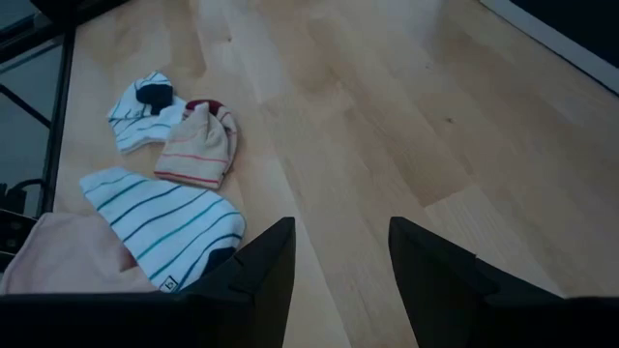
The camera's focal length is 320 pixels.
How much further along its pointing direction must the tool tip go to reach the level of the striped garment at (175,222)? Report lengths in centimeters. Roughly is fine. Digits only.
13
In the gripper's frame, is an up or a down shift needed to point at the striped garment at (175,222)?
down
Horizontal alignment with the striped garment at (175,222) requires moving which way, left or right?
left
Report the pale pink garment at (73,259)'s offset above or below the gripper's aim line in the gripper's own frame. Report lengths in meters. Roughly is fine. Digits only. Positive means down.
0.12
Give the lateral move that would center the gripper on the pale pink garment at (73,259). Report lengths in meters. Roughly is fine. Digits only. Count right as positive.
-0.23
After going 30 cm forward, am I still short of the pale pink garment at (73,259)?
No.
